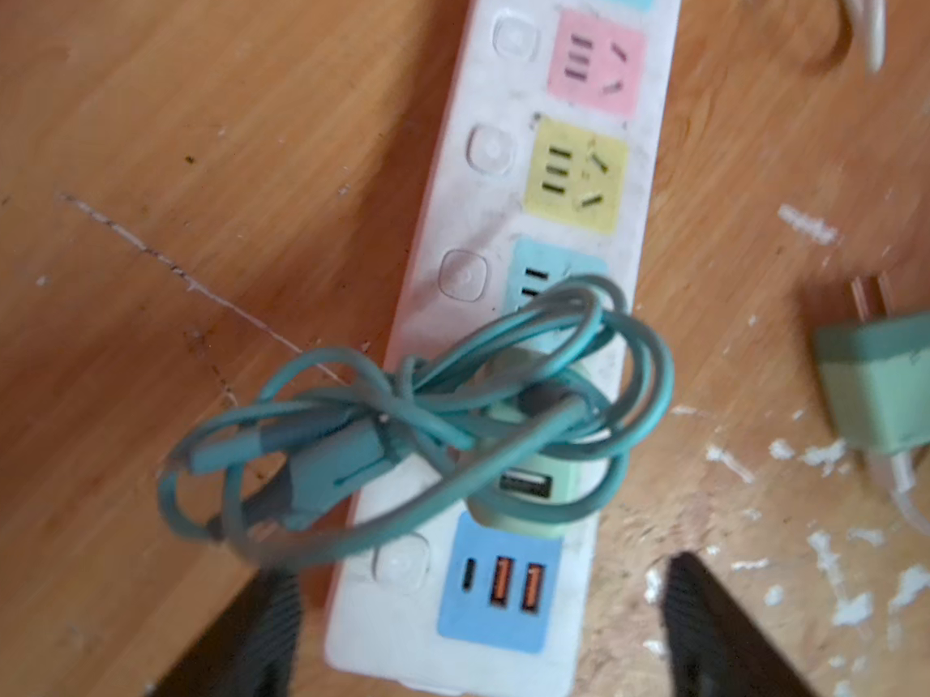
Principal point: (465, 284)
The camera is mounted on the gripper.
**Locate the plug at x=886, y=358 relative to the gripper fingertips. Express the answer as x, y, z in centimeters on the camera axes x right, y up, z forward.**
(15.5, 2.0, 11.3)

**hey, could you tell me where the long white power strip is compared to the gripper's fingertips? i'd like x, y, z in centimeters, with the camera's axes being x right, y up, z forward.**
(2.4, 9.0, 10.0)

